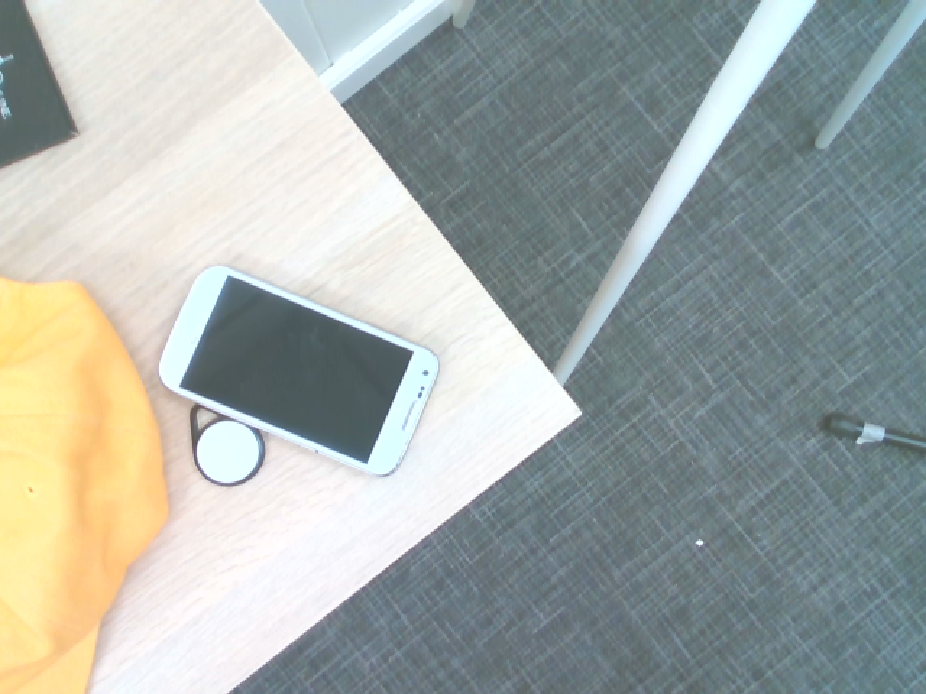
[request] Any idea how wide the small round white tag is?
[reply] 36 millimetres
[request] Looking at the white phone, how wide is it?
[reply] 67 millimetres
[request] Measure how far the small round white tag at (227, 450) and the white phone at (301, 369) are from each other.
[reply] 54 millimetres
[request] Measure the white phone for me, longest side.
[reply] 128 millimetres
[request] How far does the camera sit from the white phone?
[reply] 430 millimetres
